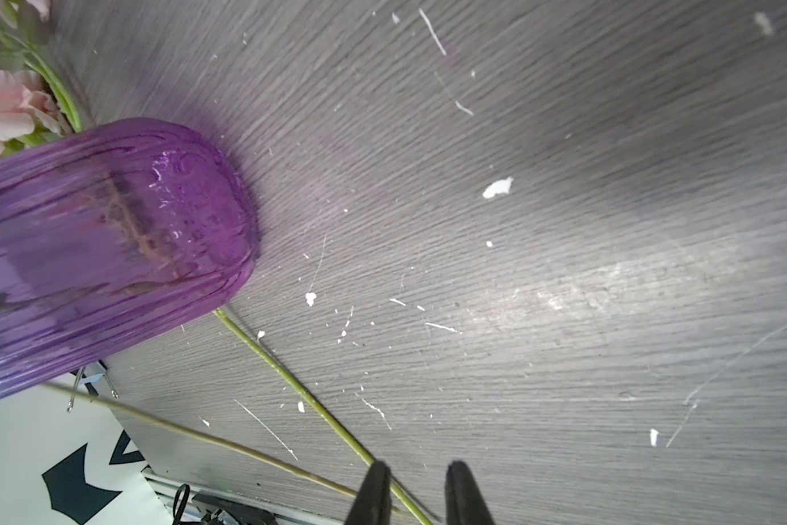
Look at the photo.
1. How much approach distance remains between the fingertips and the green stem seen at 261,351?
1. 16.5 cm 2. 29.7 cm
1.
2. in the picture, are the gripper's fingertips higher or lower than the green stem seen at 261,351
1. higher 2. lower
2.
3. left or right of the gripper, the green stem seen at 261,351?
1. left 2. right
1.
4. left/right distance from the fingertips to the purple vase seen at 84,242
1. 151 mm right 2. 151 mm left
2.
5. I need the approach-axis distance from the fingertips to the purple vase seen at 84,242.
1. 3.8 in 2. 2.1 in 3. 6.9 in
1.
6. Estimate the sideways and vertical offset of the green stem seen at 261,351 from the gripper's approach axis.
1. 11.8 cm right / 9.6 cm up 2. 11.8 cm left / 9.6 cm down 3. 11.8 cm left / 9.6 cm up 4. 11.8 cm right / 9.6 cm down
2.
